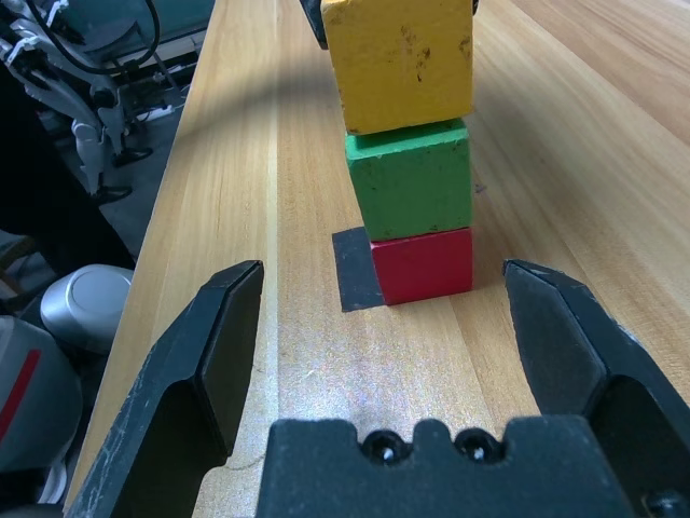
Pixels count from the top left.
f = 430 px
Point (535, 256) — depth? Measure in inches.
7.3 in

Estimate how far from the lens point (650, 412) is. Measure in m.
0.070 m

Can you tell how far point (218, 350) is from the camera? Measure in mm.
90 mm

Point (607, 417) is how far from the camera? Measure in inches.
3.0 in

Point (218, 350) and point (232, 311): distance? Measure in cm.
1.1 cm

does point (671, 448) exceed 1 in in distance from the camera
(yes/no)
yes

